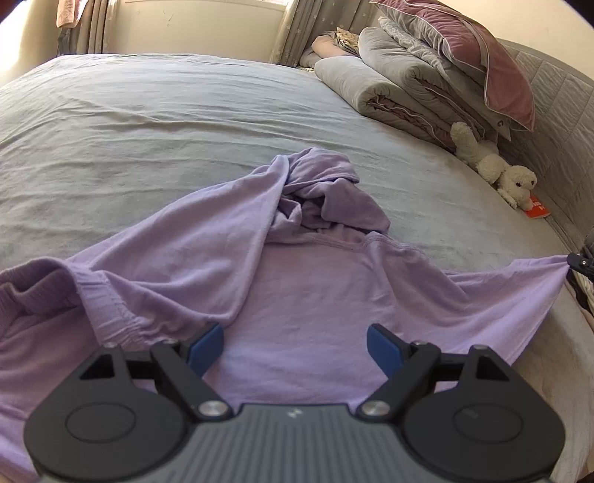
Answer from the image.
[request] Which object has the greater depth, pixel x=460, y=210 or pixel x=146, y=46?
[reply] pixel x=146, y=46
[request] Need depth of pixel x=465, y=326 from the camera. Use mm. Digits only.
[reply] 200
[request] Now find how far pixel x=146, y=46 is from pixel x=422, y=414. Use mm. Digits only.
[reply] 2636
[request] Please determine how far apart pixel x=465, y=326 and pixel x=301, y=55 are. Use mm. Digits only.
[reply] 2403
